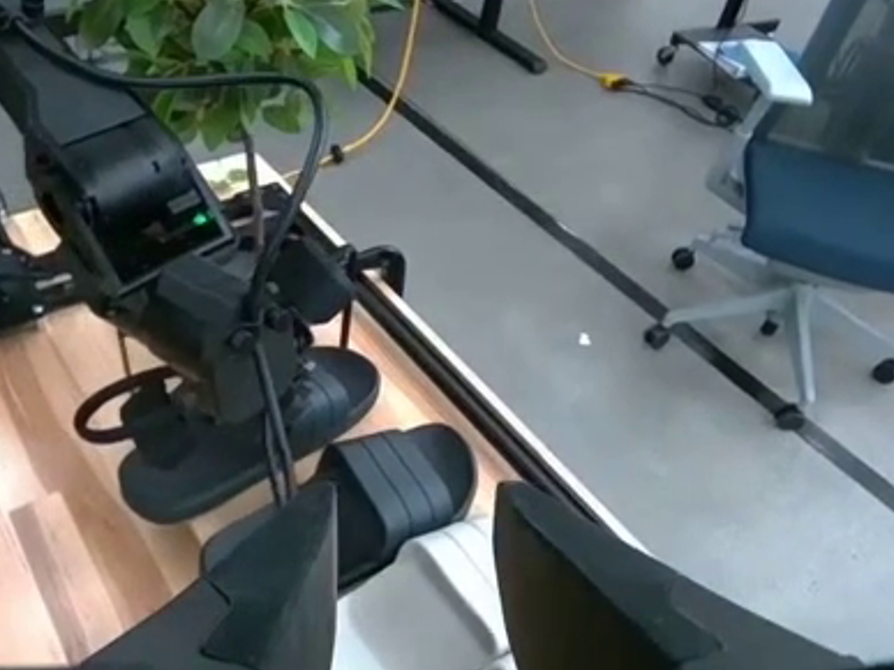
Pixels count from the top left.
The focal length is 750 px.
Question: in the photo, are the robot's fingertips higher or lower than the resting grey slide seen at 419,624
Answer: In the photo, the robot's fingertips appear higher than the resting grey slide seen at 419,624.

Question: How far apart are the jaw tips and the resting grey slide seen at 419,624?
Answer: I'd put it at 431 mm.

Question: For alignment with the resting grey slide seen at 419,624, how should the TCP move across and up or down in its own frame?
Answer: The gripper should go 35 mm right and 279 mm down.

